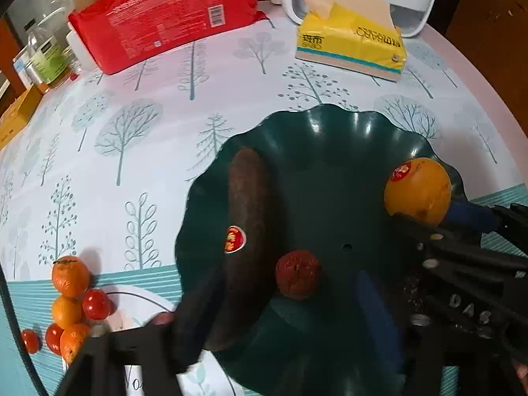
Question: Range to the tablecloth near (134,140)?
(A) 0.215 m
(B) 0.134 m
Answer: (A)

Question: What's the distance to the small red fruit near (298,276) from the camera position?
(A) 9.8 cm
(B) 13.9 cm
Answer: (B)

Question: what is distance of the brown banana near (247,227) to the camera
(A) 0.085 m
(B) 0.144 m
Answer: (B)

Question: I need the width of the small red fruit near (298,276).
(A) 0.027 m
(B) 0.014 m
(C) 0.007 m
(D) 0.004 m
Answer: (A)

